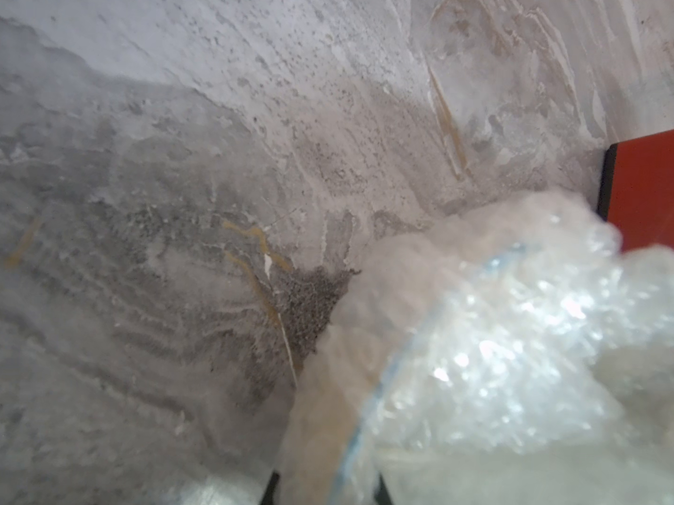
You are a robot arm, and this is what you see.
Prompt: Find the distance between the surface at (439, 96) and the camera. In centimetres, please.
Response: 16 centimetres

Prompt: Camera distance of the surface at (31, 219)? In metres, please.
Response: 0.08 metres

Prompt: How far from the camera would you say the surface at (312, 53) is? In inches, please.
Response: 5 inches

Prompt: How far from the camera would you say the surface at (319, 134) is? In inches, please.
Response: 5 inches

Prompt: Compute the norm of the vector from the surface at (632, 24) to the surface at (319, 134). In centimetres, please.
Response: 35 centimetres

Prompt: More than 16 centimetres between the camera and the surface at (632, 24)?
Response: yes

